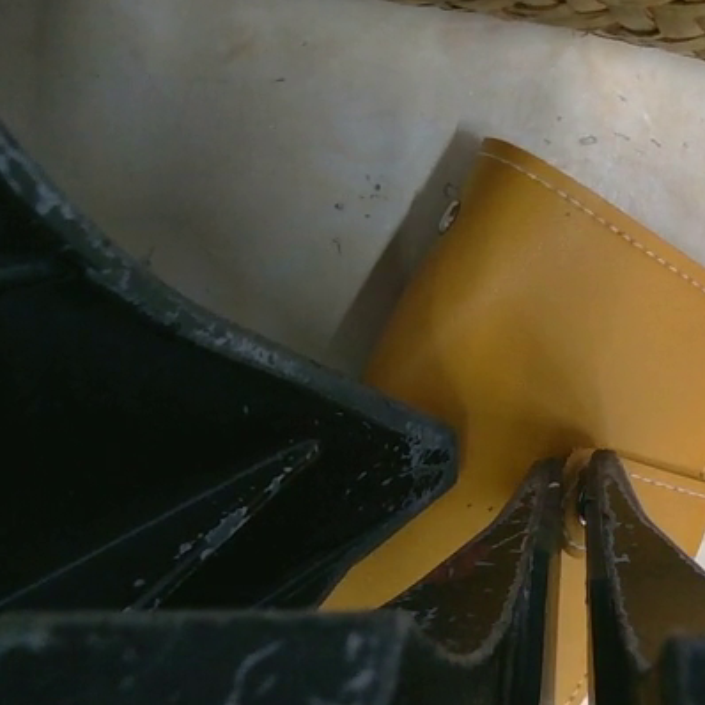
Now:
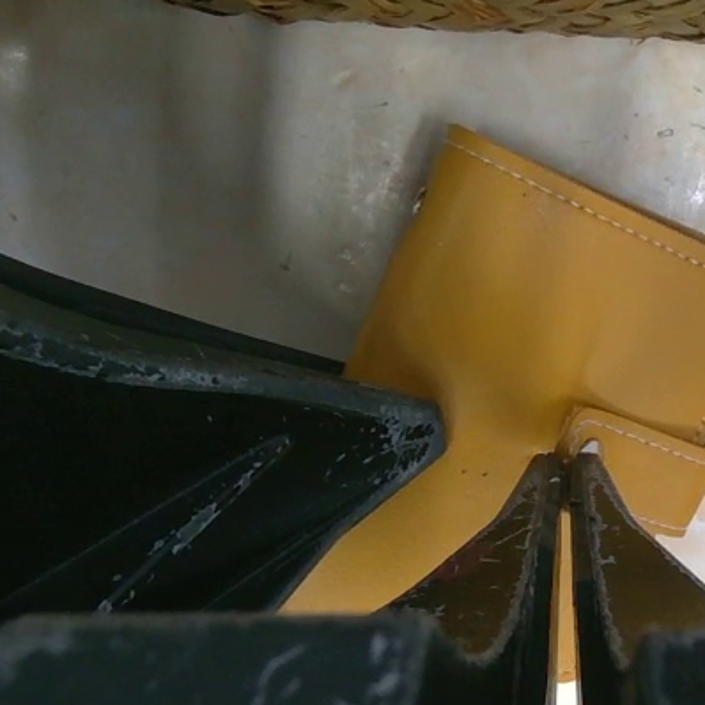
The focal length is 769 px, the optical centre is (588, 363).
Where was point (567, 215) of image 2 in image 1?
moved
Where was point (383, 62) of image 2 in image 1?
[282, 31]
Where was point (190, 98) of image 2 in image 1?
[31, 46]
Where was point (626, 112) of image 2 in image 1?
[549, 114]
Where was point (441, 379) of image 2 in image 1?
moved
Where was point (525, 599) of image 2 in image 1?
on the gripper
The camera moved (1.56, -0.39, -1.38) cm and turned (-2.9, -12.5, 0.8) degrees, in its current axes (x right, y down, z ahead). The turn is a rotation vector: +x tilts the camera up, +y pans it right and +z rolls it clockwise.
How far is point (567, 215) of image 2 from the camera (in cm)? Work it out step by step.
In image 1: it moved, so can't triangulate
Depth by eye ≈ 14.2 cm
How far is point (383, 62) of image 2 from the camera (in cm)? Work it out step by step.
In image 1: (282, 31)
Lens distortion: small
Without the rotation = (282, 31) rotated by (2.9, 12.5, -0.8) degrees = (454, 9)
Parallax in x = 454 - 383 = 71 px
Pixels from centre = 454 - 588 = -134 px
Depth = (focal length · move right - pixels from centre · move ahead) / parallax = (769 · 1.56 - (-134) · (-1.38)) / 71 = (1199.64 - 184.92) / 71 = 1014.72 / 71 = 14.3 cm
